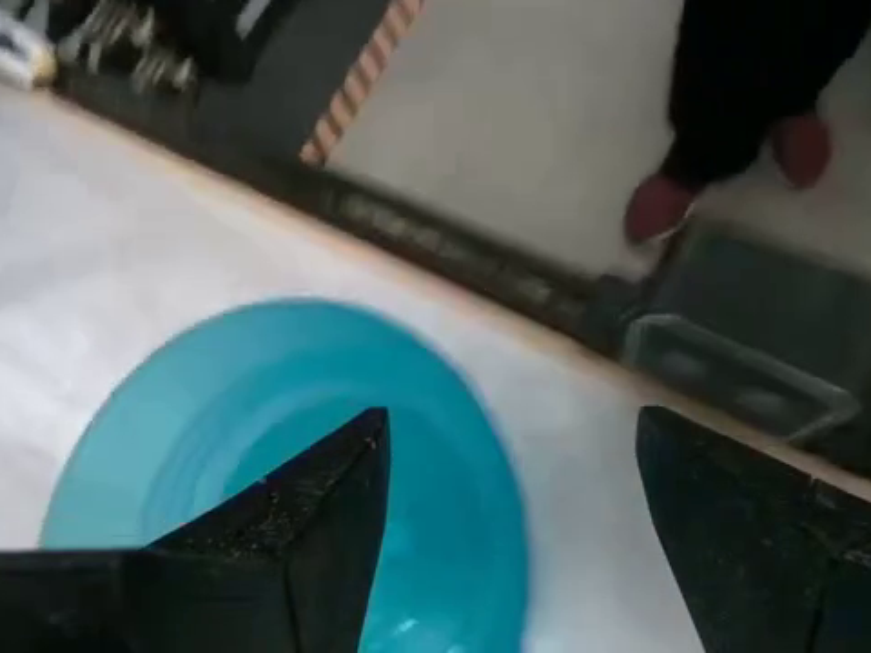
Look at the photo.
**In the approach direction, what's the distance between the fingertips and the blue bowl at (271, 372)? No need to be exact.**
9 cm.

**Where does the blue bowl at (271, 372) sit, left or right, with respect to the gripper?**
Left.

